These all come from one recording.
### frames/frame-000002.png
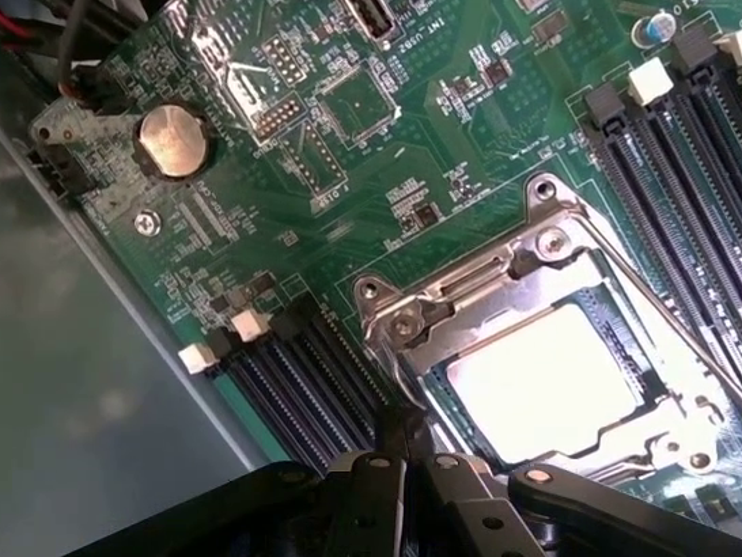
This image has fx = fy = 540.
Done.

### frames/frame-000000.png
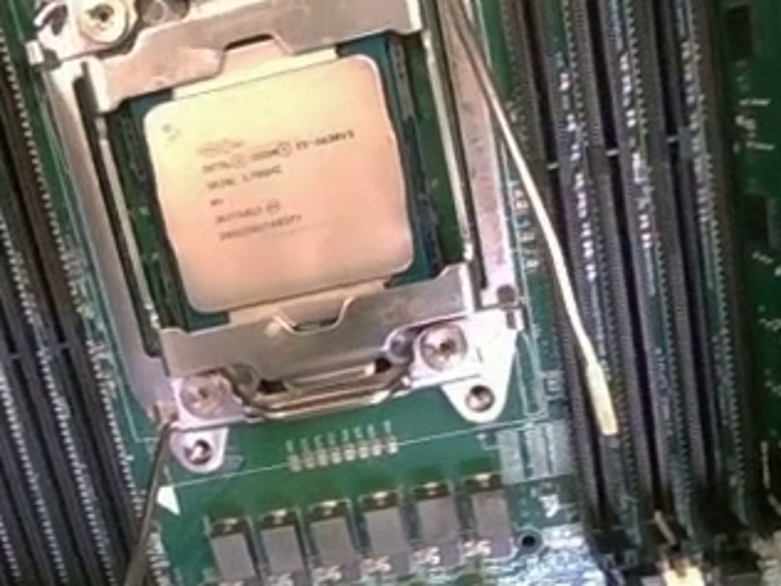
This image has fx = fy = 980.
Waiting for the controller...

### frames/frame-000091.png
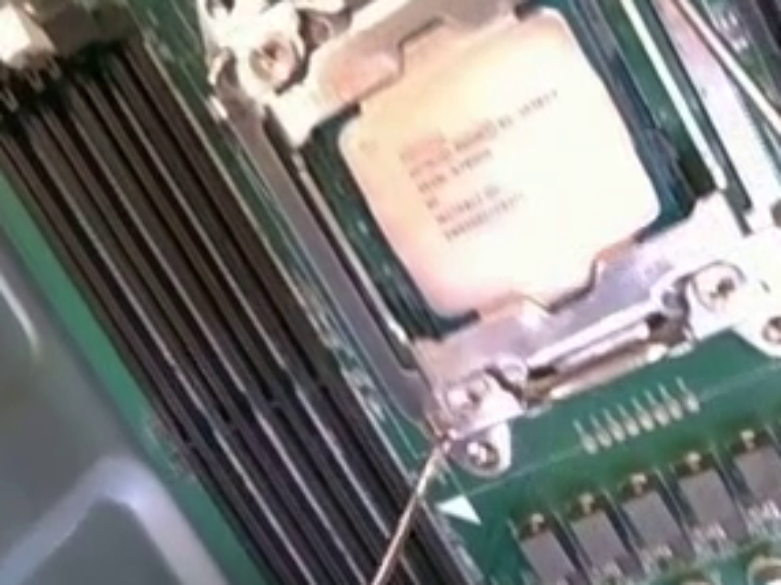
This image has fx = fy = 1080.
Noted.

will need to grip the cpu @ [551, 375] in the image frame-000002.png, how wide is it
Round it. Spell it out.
Four centimetres
